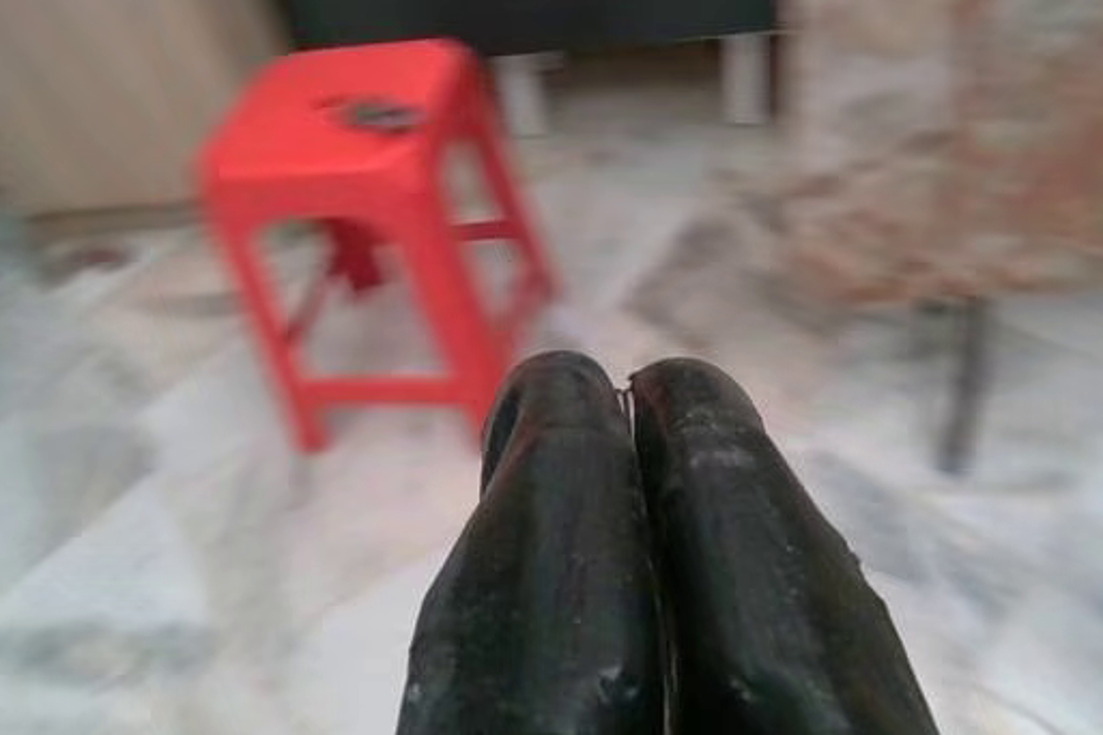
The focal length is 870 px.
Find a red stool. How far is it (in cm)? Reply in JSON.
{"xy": [336, 138], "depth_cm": 89.1}
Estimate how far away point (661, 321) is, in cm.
121.4
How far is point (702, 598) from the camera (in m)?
0.061
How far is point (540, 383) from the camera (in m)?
0.086
